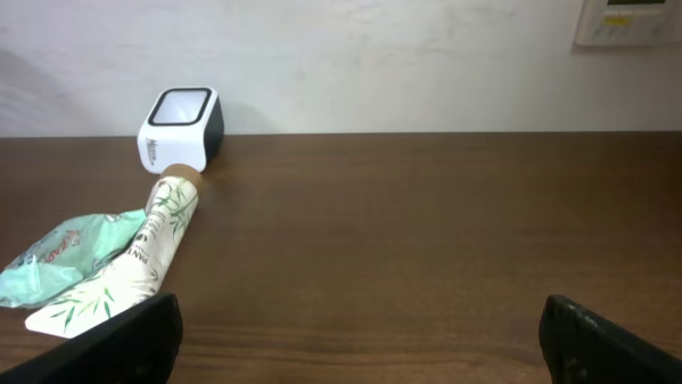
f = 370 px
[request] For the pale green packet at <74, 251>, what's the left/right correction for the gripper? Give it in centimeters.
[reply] Left 24.5 cm.
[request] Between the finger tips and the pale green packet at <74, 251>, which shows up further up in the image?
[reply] The pale green packet at <74, 251>.
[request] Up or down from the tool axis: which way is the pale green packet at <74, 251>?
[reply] Down.
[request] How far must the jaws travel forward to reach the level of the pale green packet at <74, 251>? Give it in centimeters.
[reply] Roughly 18.6 cm.
